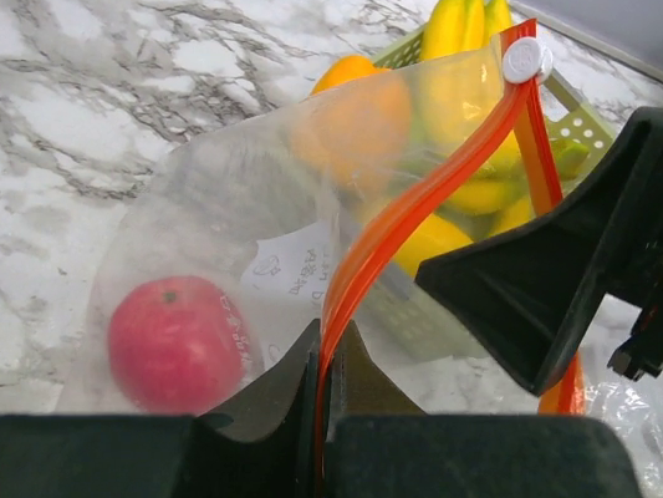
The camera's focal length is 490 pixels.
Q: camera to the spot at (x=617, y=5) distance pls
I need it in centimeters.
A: 63.2
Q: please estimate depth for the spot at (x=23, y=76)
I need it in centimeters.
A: 36.5
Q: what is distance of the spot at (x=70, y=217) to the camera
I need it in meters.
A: 0.337
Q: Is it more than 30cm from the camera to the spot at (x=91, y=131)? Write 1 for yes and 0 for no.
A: 1
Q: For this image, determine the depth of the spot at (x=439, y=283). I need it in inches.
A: 8.4
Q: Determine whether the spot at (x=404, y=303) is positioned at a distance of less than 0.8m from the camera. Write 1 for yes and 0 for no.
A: 1
